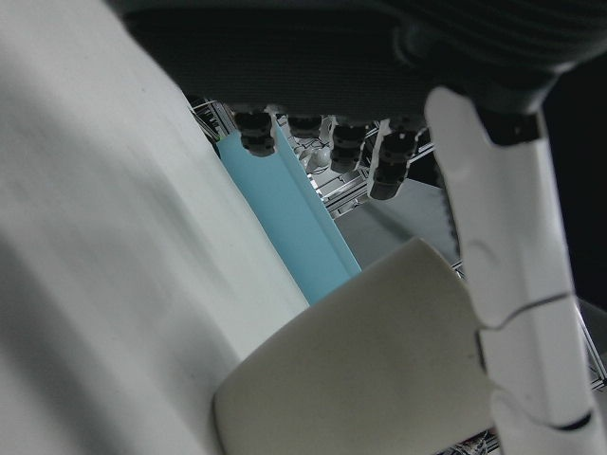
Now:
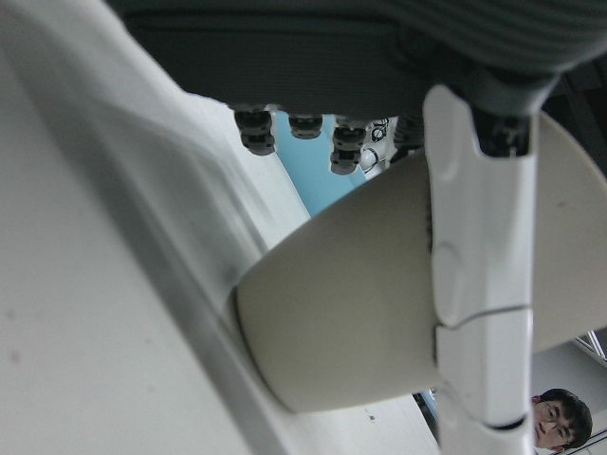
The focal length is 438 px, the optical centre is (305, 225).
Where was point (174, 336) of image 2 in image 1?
out of view
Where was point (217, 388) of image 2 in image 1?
out of view
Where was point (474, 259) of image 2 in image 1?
moved
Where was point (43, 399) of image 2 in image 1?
out of view
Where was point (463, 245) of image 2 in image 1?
moved
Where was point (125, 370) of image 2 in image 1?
out of view
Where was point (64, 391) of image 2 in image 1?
out of view
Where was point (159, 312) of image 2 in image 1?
out of view
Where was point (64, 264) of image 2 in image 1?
out of view
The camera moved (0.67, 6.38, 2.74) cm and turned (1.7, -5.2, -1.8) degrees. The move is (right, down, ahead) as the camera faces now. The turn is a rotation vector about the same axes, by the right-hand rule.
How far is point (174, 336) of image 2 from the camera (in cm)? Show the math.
Same point in image 1: out of view, so can't triangulate
Depth ≈ 10.5 cm
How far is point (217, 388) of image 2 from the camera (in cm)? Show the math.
Same point in image 1: out of view, so can't triangulate
Depth ≈ 11.1 cm
